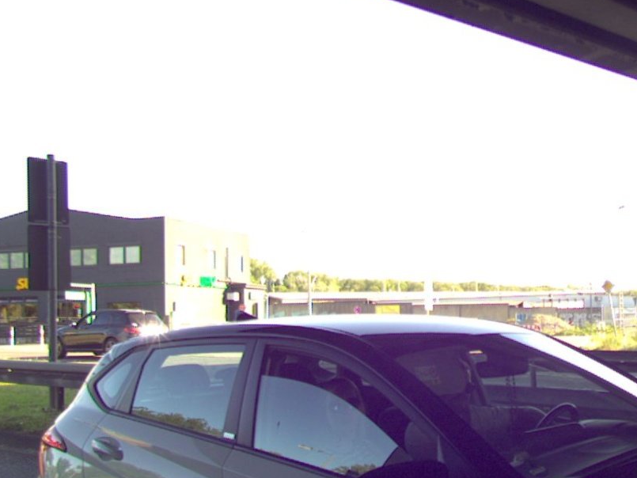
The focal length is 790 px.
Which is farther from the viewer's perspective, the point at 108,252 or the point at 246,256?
the point at 246,256

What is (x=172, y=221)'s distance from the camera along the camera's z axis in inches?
1982

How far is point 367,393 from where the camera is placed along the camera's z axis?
416 centimetres

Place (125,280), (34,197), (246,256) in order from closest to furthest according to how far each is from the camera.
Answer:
(34,197) < (125,280) < (246,256)

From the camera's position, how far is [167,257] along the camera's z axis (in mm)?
49596

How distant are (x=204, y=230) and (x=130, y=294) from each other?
651 centimetres

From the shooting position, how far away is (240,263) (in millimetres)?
58107

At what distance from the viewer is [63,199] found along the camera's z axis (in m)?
11.9

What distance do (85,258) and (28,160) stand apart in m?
41.5

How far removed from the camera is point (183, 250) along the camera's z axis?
168 ft

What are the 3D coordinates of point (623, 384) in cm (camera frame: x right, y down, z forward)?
(123, 57, 302)

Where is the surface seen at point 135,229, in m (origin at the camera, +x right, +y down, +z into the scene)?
(-10.99, -0.47, 50.35)

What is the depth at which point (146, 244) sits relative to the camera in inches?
1955

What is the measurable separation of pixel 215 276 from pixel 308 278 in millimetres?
25041

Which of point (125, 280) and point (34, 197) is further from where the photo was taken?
point (125, 280)

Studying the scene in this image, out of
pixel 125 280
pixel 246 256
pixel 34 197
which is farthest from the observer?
pixel 246 256

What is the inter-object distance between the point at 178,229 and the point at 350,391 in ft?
155

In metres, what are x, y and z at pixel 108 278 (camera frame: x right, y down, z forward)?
(-12.78, 2.49, 50.82)

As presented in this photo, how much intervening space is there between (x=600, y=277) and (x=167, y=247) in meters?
28.5

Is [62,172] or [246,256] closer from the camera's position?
[62,172]

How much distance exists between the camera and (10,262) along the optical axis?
178 ft

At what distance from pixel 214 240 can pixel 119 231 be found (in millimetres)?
6685

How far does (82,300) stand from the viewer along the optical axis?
4645 cm
